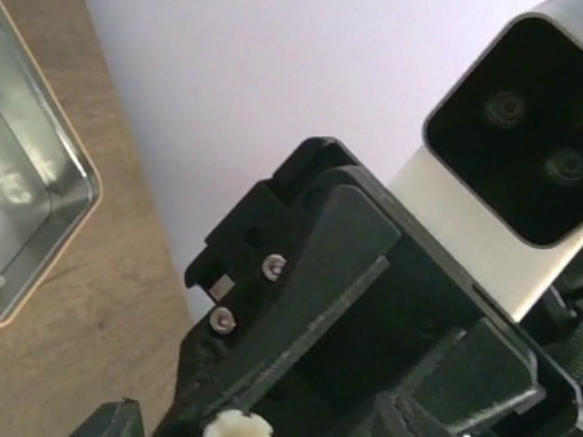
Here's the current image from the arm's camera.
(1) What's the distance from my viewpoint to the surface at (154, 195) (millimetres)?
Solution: ~753 millimetres
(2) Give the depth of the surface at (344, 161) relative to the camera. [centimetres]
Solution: ~18.0 centimetres
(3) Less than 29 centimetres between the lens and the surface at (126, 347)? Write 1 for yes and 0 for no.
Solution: 0
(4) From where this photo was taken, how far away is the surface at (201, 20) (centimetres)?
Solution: ~70.2 centimetres
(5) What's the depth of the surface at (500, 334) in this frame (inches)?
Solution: ~5.9 inches
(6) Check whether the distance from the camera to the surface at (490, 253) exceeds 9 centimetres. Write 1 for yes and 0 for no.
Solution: 1
